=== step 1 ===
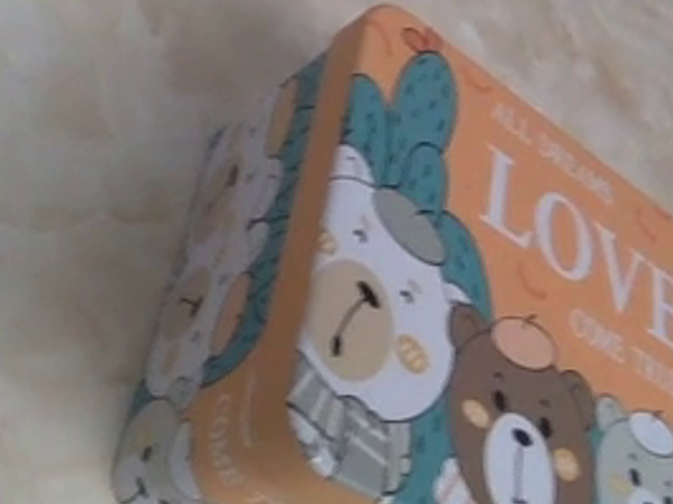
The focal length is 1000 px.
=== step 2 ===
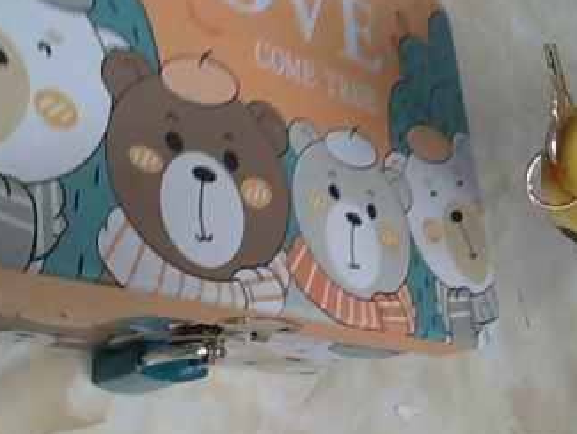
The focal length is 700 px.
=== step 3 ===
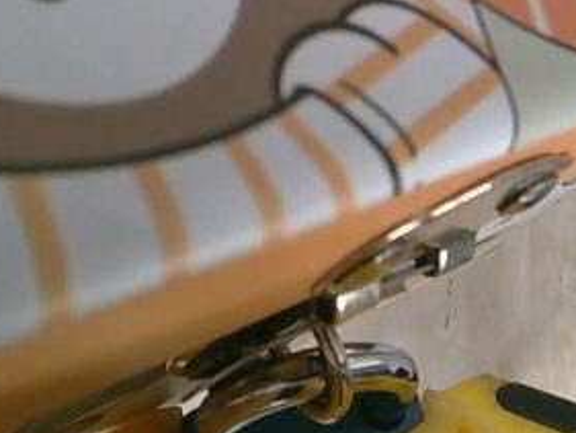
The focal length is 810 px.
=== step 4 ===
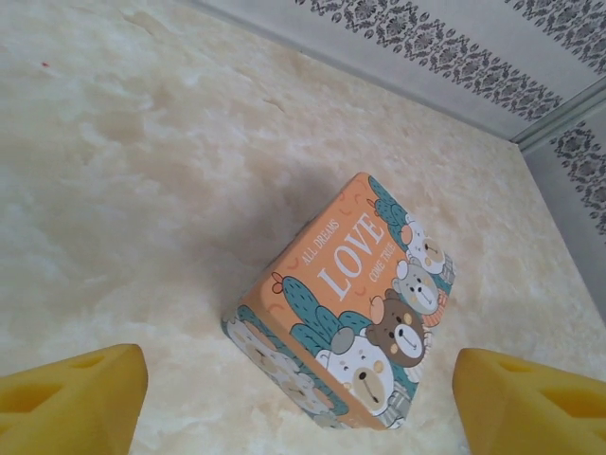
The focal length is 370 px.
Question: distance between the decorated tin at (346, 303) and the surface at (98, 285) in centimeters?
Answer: 16.8

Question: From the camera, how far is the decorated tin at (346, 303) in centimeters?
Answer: 25.7

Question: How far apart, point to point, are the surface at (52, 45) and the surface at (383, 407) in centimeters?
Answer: 38.2

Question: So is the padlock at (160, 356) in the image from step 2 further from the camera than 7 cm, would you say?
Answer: yep

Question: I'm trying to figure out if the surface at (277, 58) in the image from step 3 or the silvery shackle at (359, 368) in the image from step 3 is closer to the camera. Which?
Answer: surface at (277, 58) in the image from step 3

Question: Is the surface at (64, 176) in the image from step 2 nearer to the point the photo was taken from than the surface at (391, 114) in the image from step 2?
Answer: yep

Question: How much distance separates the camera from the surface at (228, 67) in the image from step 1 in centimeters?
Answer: 31.3

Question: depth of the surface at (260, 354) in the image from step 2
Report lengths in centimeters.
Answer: 20.9

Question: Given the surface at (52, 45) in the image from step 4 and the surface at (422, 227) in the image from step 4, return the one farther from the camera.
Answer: surface at (422, 227) in the image from step 4

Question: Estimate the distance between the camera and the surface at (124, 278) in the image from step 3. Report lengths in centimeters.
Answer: 5.0

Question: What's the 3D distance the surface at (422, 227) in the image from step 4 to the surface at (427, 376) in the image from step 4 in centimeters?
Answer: 18.6

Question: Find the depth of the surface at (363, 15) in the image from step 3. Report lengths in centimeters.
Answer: 6.6

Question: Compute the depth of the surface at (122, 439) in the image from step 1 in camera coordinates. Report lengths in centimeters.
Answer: 24.5

